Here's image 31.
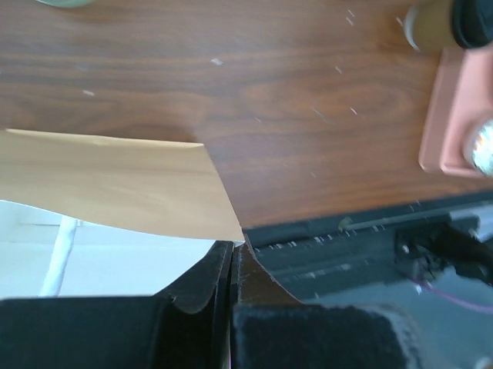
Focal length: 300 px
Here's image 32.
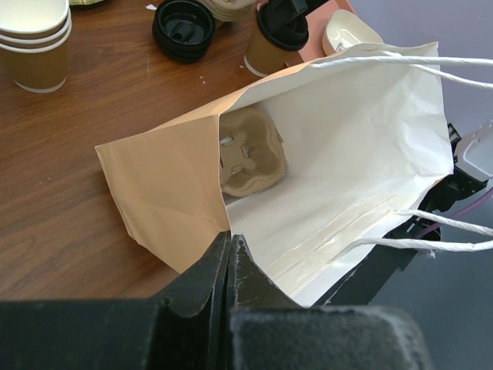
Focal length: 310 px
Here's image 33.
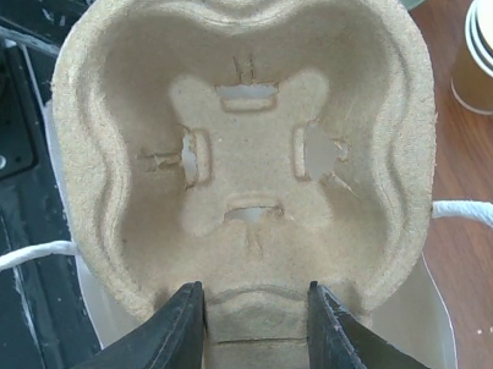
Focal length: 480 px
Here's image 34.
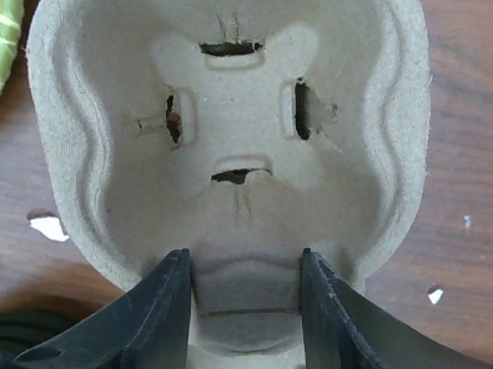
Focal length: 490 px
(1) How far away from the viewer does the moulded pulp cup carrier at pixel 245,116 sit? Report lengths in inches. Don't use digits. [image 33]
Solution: Seven inches.
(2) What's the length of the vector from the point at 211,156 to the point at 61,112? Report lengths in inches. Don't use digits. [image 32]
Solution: Thirteen inches.
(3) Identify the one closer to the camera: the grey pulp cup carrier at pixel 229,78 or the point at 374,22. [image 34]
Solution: The point at 374,22.
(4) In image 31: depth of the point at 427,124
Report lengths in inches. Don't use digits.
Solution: Nineteen inches.
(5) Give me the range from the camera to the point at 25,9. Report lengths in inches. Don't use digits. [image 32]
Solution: Twelve inches.
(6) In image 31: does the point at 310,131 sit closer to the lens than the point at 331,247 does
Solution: Yes.
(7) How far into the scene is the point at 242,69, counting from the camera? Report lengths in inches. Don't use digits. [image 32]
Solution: Twenty-one inches.
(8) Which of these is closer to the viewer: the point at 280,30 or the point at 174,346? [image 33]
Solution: The point at 174,346.
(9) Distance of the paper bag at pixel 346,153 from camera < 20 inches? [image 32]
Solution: Yes.
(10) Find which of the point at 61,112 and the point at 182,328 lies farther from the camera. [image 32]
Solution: The point at 61,112.
